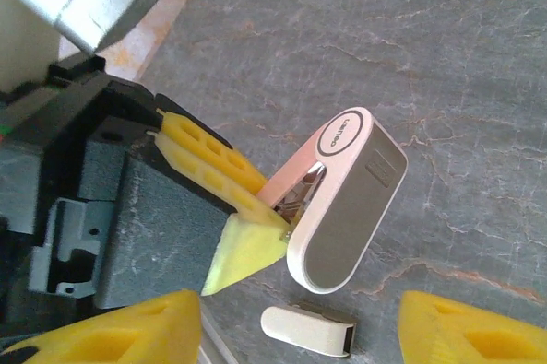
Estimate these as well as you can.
Which direction and how far sideways to align the fingertips with the stapler at (335, 189), in cm? Reply in plain English.
From here, 1.2 cm to the right.
What is the projected distance from the fingertips to the stapler at (335, 189) along the approach direction, in cm? Reply in plain English.
Roughly 3.6 cm ahead of the tips.
How much higher or lower than the tool line is the stapler at (335, 189), as seen by the wrist camera, in cm? Reply in plain English.
The stapler at (335, 189) is 1.6 cm up.
